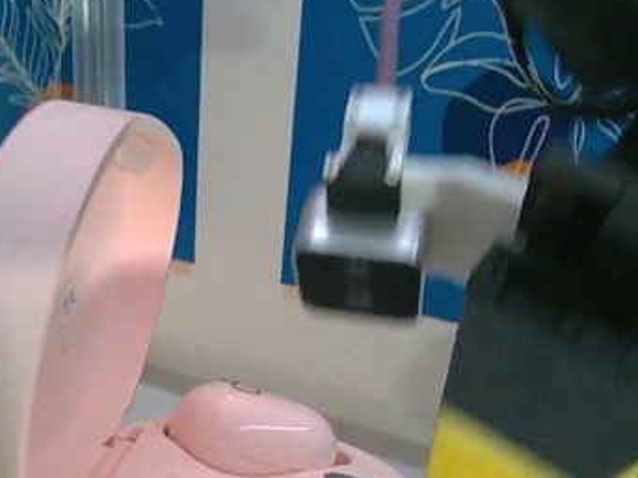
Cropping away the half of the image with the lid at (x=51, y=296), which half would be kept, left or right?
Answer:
right
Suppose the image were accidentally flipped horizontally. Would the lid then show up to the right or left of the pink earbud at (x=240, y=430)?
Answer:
right
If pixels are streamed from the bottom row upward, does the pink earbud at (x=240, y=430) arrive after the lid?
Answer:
no
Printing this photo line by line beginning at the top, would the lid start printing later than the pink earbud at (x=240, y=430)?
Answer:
no
